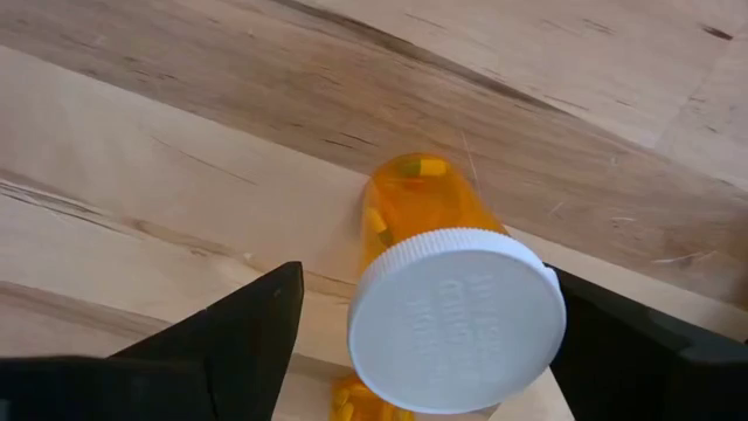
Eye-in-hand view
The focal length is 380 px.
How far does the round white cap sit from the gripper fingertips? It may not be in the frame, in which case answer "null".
1.4 inches

